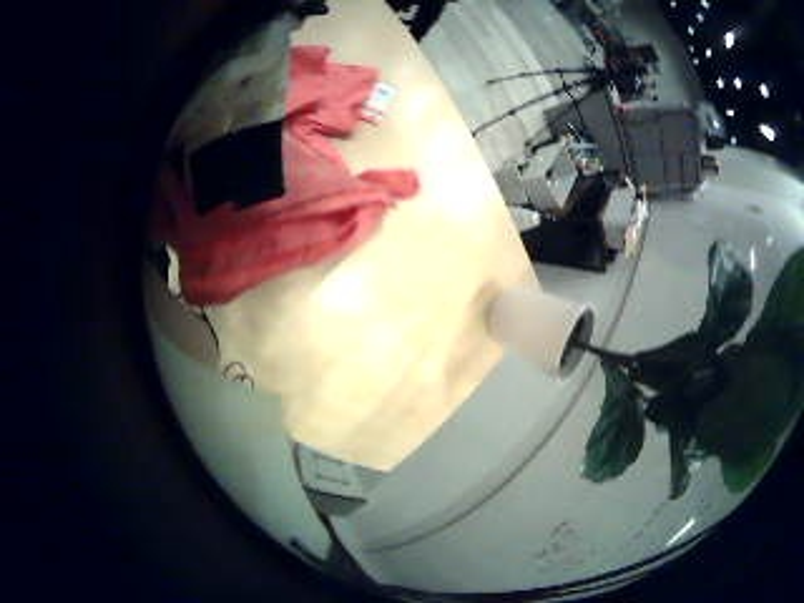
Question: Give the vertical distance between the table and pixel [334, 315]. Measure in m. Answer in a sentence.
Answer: It's 0.000 metres up.

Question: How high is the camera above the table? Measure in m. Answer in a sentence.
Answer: The camera is at 0.342 metres.

